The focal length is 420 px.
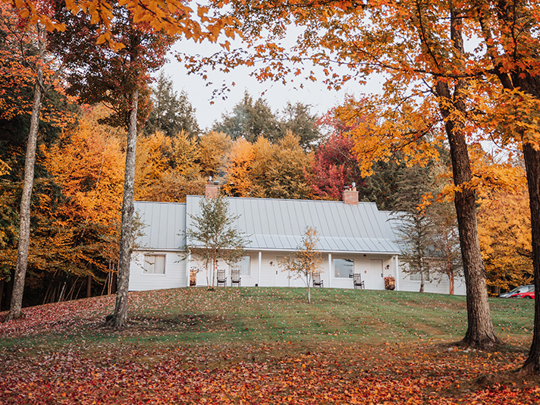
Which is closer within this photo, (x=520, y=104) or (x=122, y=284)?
(x=520, y=104)

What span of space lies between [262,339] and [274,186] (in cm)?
2262

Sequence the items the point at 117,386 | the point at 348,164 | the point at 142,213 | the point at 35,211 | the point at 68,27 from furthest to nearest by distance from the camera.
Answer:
1. the point at 348,164
2. the point at 142,213
3. the point at 35,211
4. the point at 68,27
5. the point at 117,386

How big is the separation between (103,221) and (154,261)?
388cm

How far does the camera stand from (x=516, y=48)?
17.5 ft

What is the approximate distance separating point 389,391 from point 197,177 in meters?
28.5

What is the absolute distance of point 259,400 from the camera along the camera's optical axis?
5433mm

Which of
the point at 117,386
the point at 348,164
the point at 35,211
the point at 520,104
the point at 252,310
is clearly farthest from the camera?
the point at 348,164

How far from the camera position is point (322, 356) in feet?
26.5

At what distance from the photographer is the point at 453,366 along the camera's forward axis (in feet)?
21.9

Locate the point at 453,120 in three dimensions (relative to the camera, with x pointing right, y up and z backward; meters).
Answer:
(3.45, 1.55, -7.91)

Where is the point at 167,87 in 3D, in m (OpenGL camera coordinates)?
(-10.25, 11.53, -42.13)

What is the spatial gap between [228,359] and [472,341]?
184 inches

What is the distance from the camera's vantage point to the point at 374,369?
6775 mm

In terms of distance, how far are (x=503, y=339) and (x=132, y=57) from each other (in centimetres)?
1201

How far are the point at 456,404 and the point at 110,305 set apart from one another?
46.9 feet

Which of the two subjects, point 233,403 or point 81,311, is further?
point 81,311

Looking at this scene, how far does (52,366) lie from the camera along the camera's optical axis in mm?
7027

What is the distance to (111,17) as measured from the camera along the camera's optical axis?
3746 mm

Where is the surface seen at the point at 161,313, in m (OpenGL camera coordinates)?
(-3.60, -3.70, -13.96)

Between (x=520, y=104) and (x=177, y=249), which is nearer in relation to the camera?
(x=520, y=104)

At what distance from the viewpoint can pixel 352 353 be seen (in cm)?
842

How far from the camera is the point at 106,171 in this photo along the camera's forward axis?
2462cm
